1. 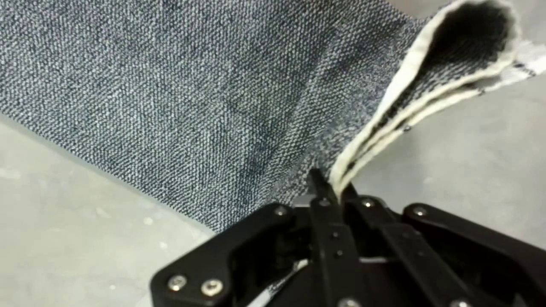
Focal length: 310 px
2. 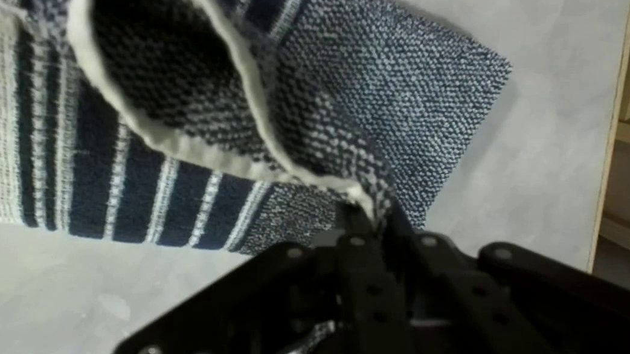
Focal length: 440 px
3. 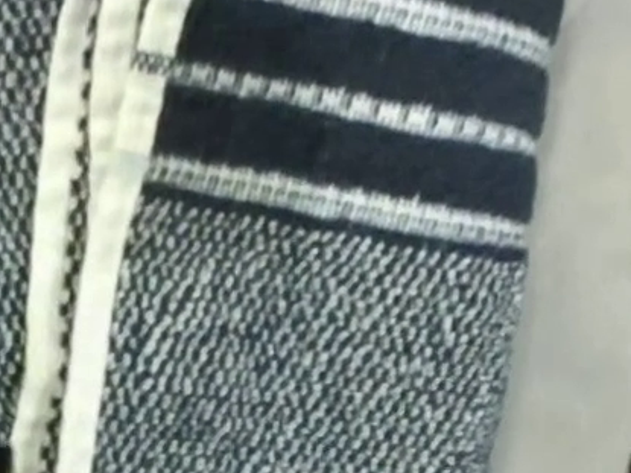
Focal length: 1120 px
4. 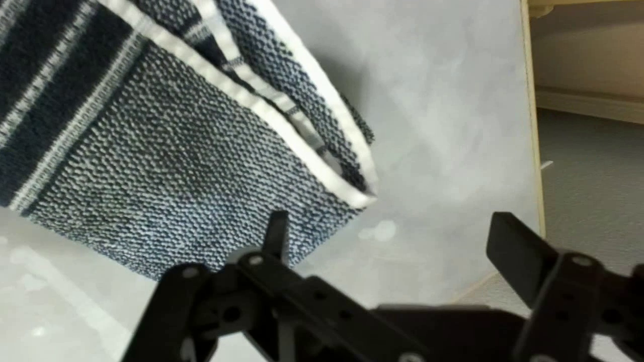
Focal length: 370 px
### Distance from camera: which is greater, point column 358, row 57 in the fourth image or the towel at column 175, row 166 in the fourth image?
Point column 358, row 57 in the fourth image.

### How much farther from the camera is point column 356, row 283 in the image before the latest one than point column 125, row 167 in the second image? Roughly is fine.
6 centimeters.

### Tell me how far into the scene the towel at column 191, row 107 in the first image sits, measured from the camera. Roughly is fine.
~26 centimeters.

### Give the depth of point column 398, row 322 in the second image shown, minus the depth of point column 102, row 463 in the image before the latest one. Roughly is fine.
-14 centimeters.

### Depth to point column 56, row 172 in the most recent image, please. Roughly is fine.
~17 centimeters.

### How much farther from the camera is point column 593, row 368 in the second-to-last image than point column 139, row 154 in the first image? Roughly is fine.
6 centimeters.

